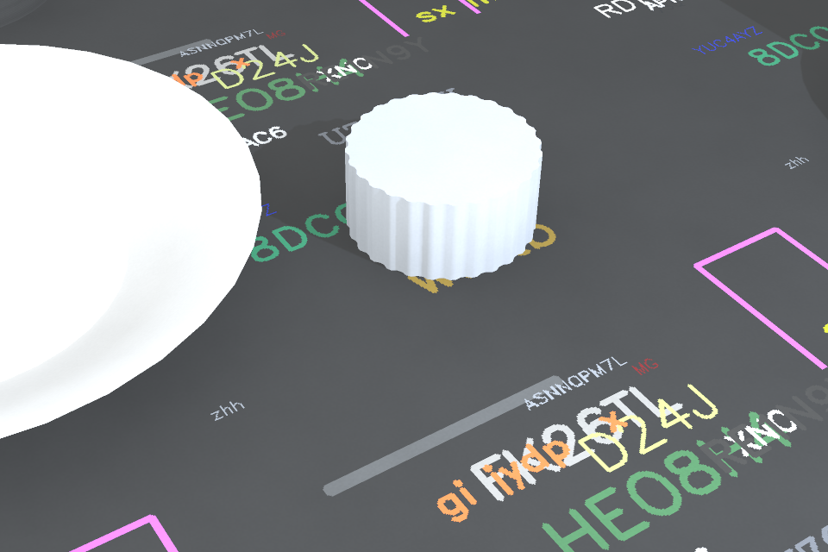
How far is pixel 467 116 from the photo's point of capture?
0.40m

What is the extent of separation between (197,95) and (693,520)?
202 mm

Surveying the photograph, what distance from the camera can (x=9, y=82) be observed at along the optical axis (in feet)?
1.40

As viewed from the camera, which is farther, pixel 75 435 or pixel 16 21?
pixel 16 21

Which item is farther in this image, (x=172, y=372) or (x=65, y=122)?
(x=65, y=122)

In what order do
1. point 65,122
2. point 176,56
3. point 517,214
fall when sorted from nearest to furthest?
1. point 517,214
2. point 65,122
3. point 176,56

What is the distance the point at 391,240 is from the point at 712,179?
114 millimetres

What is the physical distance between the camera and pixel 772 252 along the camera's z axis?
0.39 metres

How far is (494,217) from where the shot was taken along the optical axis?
37.0 centimetres

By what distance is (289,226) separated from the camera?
1.308 ft

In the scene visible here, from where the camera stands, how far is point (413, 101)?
0.40 metres

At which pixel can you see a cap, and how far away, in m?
[442, 185], 0.370 m

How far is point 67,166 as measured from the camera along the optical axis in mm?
411

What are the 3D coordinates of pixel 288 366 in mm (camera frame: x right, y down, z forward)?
(-34, 24, 352)

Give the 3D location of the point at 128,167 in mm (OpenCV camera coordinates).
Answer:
(-89, -34, 405)

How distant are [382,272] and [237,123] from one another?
92 millimetres

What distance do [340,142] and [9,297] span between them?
123 millimetres

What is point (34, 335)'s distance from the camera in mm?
354
